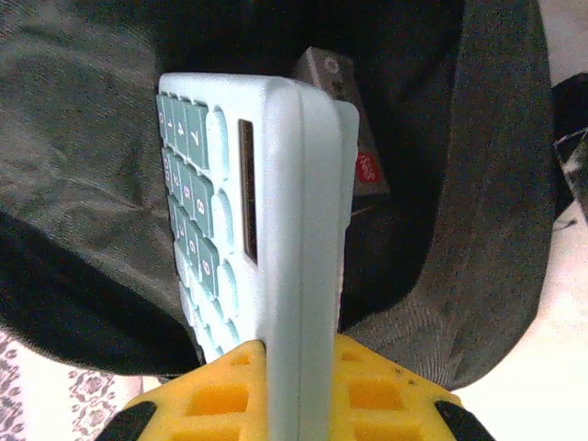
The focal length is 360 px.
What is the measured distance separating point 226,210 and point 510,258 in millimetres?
124

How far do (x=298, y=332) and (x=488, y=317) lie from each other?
0.439 feet

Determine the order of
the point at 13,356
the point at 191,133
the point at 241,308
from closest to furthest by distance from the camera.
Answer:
1. the point at 241,308
2. the point at 191,133
3. the point at 13,356

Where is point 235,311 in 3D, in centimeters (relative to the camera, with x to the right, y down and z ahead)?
(-1.6, 2.4, 9.9)

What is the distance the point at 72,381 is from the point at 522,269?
0.697 m

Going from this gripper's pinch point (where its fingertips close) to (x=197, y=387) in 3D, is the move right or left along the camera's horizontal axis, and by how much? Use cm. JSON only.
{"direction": "left", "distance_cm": 1.9}

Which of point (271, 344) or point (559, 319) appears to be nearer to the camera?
point (271, 344)

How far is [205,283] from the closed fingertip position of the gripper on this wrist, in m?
0.051

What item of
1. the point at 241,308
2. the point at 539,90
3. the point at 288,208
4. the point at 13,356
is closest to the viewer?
the point at 288,208

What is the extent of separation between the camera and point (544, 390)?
0.533 ft

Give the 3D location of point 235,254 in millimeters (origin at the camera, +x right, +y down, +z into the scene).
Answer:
(-15, 8, 92)

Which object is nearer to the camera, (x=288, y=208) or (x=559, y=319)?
(x=288, y=208)

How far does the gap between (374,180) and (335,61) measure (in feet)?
0.220

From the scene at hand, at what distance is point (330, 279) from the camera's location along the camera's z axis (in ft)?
0.197

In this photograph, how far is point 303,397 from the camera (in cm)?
6.1

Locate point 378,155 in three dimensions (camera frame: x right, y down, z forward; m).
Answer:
(0.044, -0.036, 0.189)

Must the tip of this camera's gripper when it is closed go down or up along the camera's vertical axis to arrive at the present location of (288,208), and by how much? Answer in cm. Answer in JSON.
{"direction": "up", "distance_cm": 3.8}

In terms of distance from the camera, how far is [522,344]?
16.8 cm

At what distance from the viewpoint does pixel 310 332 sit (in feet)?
0.199

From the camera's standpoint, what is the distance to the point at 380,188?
18.4 centimetres

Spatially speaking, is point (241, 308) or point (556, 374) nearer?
point (241, 308)

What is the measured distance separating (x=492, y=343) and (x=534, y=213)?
0.204 ft

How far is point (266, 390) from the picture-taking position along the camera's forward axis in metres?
0.066

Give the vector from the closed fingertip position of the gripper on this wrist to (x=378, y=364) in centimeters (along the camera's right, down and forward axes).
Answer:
(1.7, -0.6, -1.7)

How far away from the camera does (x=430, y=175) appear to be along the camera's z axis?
0.585 feet

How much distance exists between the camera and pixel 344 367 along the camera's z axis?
75 mm
